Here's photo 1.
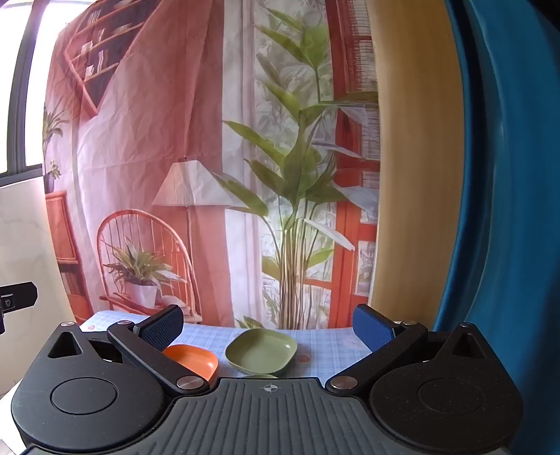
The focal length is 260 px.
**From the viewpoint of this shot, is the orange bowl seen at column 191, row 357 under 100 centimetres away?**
Yes

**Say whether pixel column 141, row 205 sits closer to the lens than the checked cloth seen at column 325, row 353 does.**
No

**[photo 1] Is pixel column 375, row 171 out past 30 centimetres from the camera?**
Yes

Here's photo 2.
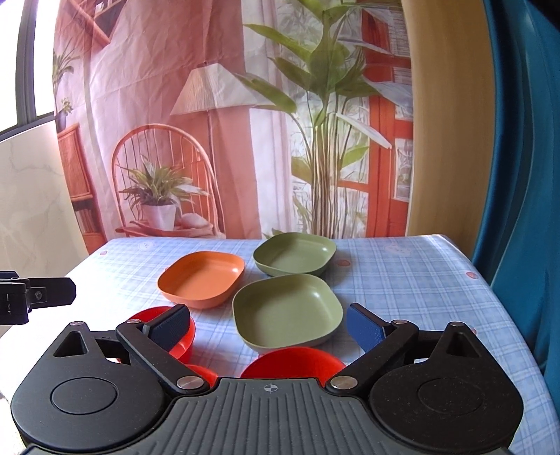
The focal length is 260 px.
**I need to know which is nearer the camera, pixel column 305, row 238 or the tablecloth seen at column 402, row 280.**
tablecloth seen at column 402, row 280

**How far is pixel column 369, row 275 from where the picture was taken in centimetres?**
45.1

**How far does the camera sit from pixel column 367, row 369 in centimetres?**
6.2

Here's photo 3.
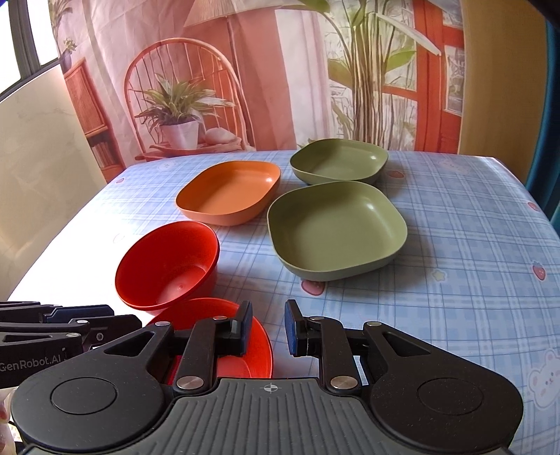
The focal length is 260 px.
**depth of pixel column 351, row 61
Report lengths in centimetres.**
41.8

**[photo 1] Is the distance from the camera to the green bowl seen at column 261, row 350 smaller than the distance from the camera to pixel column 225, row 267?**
Yes

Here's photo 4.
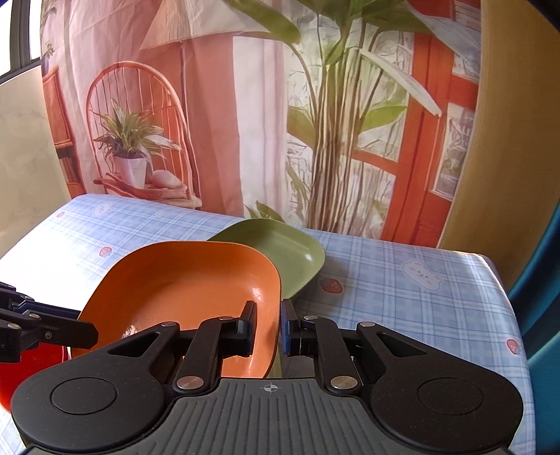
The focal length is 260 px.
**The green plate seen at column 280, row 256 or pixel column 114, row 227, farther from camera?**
pixel column 114, row 227

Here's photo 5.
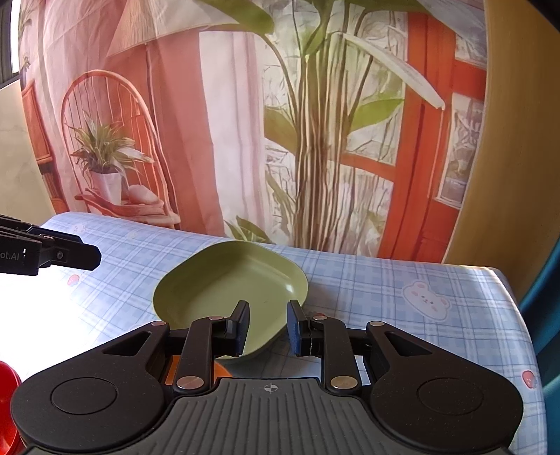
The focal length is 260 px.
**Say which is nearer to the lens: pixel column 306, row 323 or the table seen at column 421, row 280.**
pixel column 306, row 323

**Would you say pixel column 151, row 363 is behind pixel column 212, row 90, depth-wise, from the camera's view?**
No

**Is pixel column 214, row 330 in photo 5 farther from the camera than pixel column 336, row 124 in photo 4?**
No

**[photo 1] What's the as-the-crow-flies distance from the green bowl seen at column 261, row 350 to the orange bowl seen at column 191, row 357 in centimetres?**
16.4

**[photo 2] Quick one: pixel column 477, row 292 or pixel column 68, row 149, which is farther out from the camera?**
pixel column 68, row 149

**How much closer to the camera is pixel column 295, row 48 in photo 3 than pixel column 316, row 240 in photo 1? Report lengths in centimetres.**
21.5

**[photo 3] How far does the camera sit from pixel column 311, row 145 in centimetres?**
43.9

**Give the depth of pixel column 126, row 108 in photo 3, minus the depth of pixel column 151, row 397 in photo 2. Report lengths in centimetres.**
61.8

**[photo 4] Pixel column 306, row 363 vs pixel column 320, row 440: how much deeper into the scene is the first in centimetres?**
19.6

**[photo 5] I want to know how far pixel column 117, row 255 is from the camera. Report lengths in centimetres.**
36.4

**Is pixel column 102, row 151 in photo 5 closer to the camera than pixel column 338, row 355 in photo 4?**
No

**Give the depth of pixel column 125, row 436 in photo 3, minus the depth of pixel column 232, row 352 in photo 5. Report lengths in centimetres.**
-5.8

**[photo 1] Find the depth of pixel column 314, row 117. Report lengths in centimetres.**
56.0

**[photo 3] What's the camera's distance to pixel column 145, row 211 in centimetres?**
43.3

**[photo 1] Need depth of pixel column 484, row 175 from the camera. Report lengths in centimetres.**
46.0

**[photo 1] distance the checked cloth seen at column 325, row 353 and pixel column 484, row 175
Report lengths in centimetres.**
58.0

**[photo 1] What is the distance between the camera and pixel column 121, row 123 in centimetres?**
64.3

